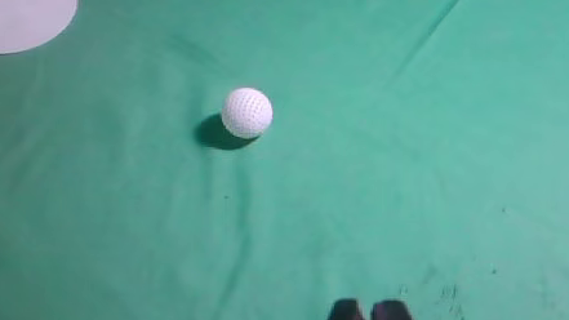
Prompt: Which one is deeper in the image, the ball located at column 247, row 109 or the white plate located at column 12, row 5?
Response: The white plate, by depth.

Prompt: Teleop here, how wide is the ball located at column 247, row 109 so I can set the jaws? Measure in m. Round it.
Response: roughly 0.04 m

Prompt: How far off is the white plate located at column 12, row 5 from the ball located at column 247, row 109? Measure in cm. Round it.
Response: About 30 cm, straight-line.

